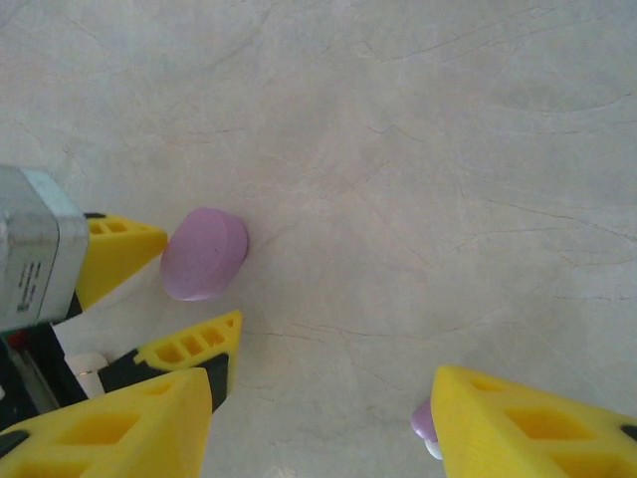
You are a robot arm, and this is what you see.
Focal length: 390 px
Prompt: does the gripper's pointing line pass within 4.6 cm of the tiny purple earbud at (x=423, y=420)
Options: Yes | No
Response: No

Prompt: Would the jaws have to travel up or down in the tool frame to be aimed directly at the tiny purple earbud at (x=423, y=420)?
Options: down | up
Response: down

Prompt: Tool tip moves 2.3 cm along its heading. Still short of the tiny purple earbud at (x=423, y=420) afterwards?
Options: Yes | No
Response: Yes

